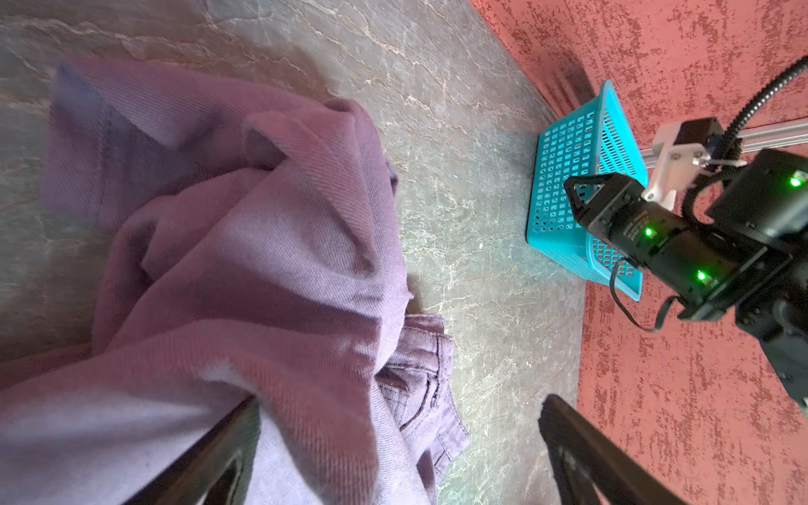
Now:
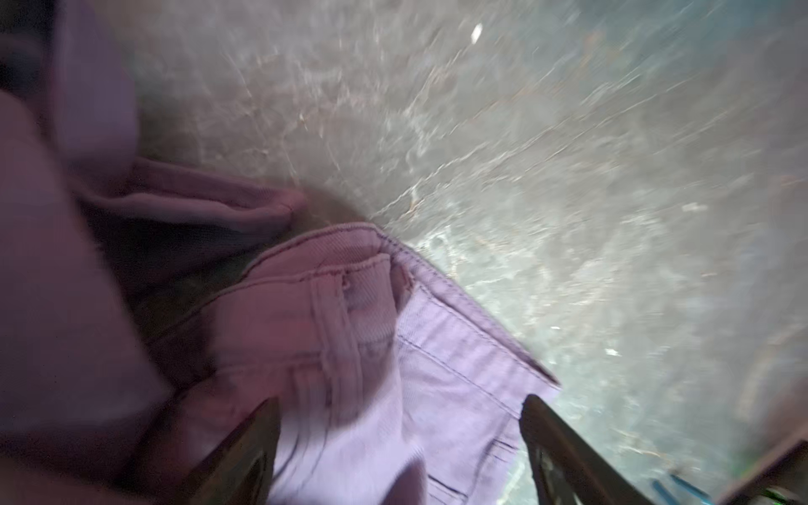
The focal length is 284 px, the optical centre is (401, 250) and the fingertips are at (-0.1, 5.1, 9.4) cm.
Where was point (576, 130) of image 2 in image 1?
[500, 305]
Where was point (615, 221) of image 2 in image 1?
[502, 357]
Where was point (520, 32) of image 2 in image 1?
[493, 253]
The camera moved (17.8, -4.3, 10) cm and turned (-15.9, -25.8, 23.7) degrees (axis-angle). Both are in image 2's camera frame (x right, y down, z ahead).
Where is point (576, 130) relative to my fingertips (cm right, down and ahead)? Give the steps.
Match in image 1: (500, 305)
Lens distortion: small
Corrected for the turn = (500, 305) rotated by (15.9, 25.8, -23.7) degrees = (685, 138)
Shift in x = 685 - 576 = 109 px
Pixels from centre = 685 - 401 = 284 px
Depth = (focal length × move right - pixels from centre × move ahead) / shift = (284 × 17.8 - 284 × 10) / 109 = (5055.2 - 2840) / 109 = 2215.2 / 109 = 20.3 cm
Right of the camera ≈ 12.5 cm
Down from the camera ≈ -8.1 cm
Offset = (right, down, depth) - fingertips = (12.5, -8.1, 20.3) - (-0.1, 5.1, 9.4) = (12.6, -13.2, 10.9) cm
Between the fingers? no
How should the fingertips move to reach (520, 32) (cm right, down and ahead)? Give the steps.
Match in image 1: (493, 253)
Lens distortion: small
Corrected for the turn = (493, 253) rotated by (15.9, 25.8, -23.7) degrees = (652, 74)
Shift in x = 652 - 520 = 132 px
Pixels from centre = 652 - 401 = 251 px
Depth = (focal length × move right - pixels from centre × move ahead) / shift = (284 × 17.8 - 251 × 10) / 132 = (5055.2 - 2510) / 132 = 2545.2 / 132 = 19.3 cm
Right of the camera ≈ 8.1 cm
Down from the camera ≈ -13.9 cm
Offset = (right, down, depth) - fingertips = (8.1, -13.9, 19.3) - (-0.1, 5.1, 9.4) = (8.2, -19.0, 9.9) cm
Between the fingers? no
